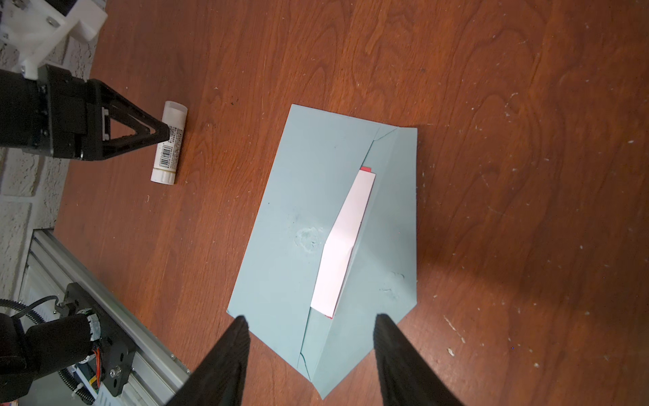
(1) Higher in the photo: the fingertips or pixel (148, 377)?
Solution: The fingertips.
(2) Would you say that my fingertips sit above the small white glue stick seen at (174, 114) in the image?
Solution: No.
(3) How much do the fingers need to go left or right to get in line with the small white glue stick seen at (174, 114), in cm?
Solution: 16.8 cm to the left.
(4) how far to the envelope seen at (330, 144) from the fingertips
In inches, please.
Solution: 6.1 in.
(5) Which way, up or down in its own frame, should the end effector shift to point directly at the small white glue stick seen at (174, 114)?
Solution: Up.
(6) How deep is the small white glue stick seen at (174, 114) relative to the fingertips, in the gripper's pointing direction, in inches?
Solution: 9.5 in.
